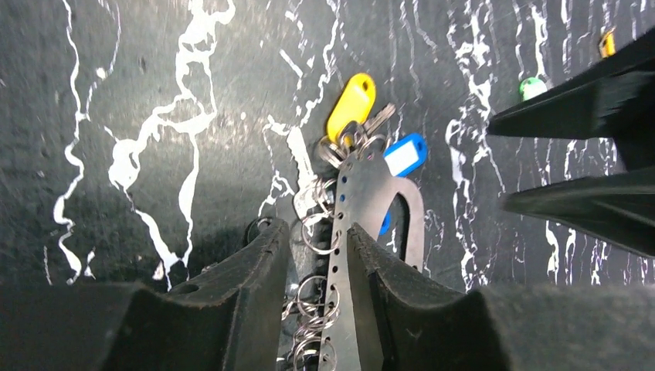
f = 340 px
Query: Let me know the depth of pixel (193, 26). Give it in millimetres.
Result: 154 millimetres
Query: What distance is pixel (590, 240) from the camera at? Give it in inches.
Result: 15 inches
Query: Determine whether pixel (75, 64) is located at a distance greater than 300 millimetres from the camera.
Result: no
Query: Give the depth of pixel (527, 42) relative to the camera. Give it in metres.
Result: 0.31 metres
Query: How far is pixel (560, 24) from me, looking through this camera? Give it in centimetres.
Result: 34 centimetres
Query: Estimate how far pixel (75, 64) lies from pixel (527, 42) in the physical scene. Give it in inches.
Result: 14 inches
